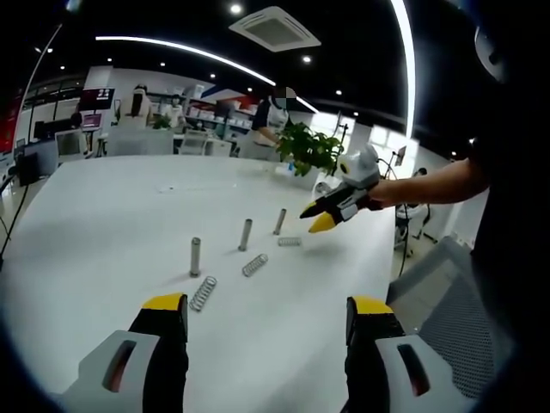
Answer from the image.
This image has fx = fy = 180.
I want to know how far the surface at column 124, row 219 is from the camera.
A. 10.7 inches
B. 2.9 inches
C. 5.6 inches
A
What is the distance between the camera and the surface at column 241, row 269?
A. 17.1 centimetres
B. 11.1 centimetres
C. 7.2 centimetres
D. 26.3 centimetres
D
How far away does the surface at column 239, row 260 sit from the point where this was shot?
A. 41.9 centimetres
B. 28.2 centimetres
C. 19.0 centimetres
B
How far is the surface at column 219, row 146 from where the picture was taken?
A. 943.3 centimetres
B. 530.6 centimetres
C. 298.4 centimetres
C
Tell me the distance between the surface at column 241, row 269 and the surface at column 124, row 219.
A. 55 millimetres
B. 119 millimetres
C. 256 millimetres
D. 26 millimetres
C
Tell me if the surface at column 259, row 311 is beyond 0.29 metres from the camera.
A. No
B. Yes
A
